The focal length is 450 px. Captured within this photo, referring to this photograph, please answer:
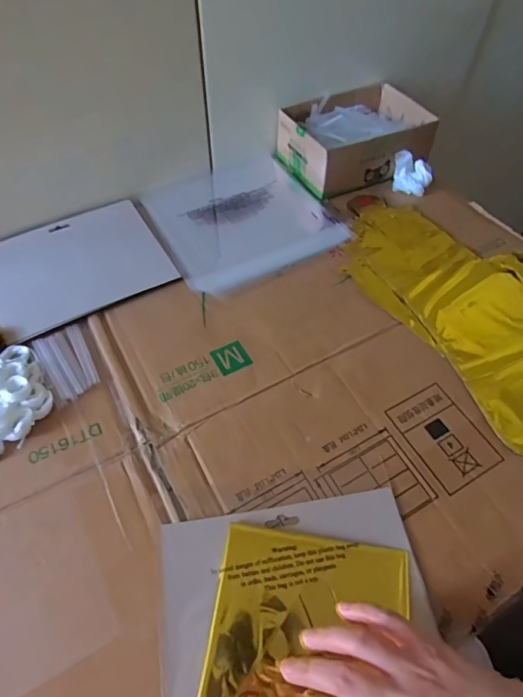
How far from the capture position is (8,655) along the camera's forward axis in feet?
1.02

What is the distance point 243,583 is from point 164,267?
34.6 centimetres

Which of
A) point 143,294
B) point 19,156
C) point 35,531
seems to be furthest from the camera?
point 19,156

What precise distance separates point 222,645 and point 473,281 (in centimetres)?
42.9

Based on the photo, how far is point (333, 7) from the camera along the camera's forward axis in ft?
2.08

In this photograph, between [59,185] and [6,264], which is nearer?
[6,264]

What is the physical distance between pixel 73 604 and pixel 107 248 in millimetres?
384

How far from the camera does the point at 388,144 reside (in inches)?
23.78

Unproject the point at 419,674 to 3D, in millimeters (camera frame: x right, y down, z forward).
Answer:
(95, 197, 270)

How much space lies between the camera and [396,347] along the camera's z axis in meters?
0.47

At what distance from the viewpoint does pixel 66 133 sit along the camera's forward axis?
64.8 cm

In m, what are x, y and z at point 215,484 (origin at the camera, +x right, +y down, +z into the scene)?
(-0.039, 0.116, 0.382)

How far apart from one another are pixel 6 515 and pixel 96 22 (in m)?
0.61

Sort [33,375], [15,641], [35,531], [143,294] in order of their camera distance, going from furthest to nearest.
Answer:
[143,294]
[33,375]
[35,531]
[15,641]

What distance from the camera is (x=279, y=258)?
546 millimetres

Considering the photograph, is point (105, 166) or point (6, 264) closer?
point (6, 264)

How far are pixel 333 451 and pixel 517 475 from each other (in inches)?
6.40

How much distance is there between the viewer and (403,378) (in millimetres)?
448

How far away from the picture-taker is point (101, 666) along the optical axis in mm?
309

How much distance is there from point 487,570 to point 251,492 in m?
0.20

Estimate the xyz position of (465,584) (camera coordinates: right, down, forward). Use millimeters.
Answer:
(158, 184, 348)

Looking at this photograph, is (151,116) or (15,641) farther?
(151,116)

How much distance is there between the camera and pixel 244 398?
429mm
